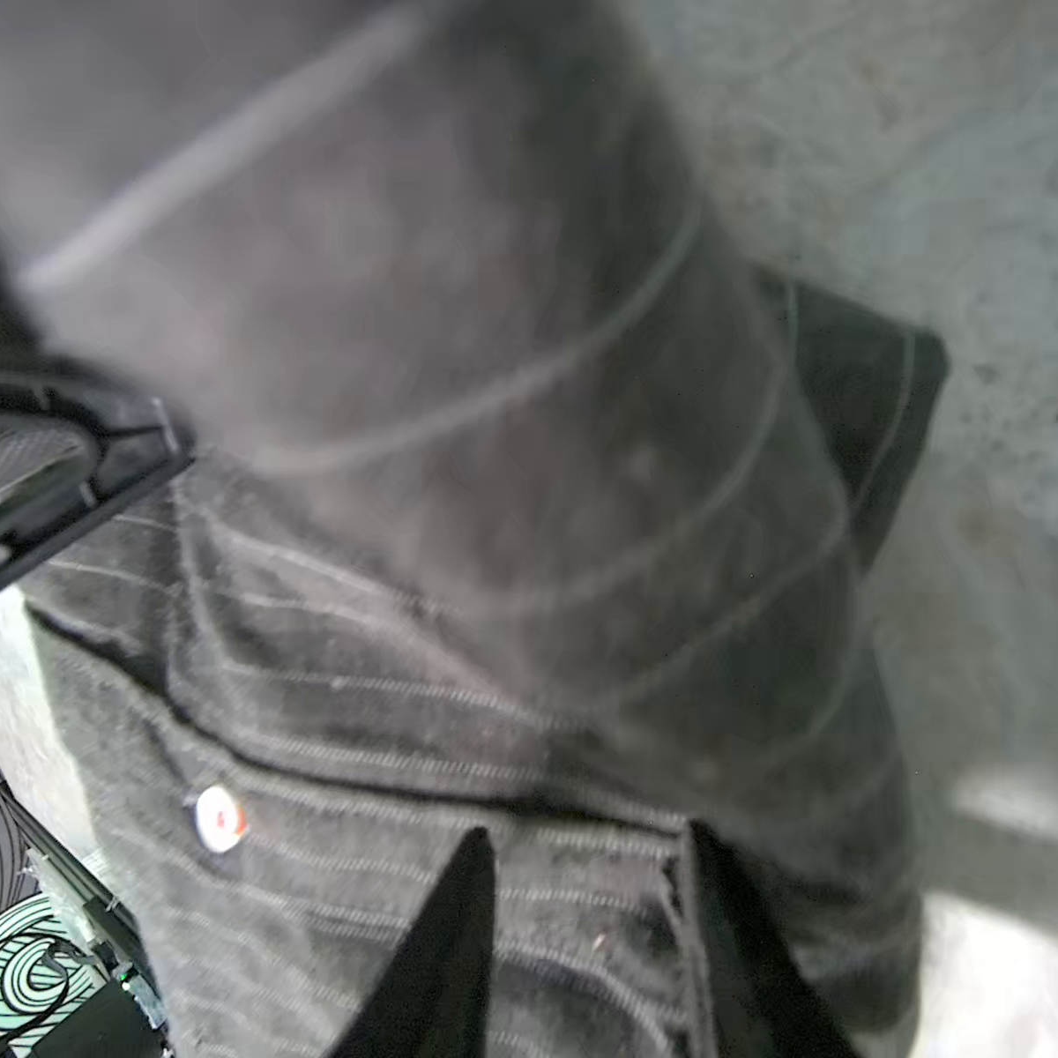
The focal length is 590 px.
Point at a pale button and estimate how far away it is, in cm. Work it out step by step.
Location: (219, 813)
Edge pixels: (206, 789), (231, 847)
Apparent span = sqrt((231 - 206)^2 + (847 - 789)^2) = 63 px
Actual span: about 1.5 cm
Depth = focal length * actual span / apparent span = 590 * 1.5 / 63 = 14.0 cm
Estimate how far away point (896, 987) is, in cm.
9.3
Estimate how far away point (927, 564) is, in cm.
7.7
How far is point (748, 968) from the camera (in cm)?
6.7
